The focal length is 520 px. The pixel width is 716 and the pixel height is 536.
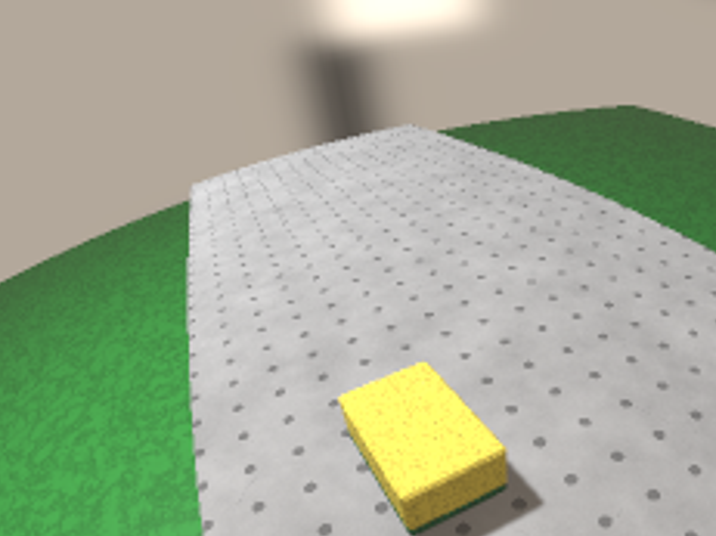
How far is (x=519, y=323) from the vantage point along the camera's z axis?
0.45 meters

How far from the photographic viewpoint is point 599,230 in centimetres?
59.3

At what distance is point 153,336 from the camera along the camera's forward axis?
2.33 m

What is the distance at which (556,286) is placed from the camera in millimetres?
491

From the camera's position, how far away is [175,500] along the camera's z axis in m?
1.36

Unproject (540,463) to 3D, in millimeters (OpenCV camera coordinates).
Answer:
(117, 122, 300)

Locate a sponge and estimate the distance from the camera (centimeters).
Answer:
[426, 447], 28.5 centimeters

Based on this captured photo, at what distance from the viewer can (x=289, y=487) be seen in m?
0.33

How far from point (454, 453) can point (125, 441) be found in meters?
1.72

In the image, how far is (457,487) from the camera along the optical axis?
10.52 inches

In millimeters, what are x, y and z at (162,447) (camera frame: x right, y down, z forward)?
(-671, 571, 1593)

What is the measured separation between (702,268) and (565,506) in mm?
361

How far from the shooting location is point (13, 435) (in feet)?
6.15
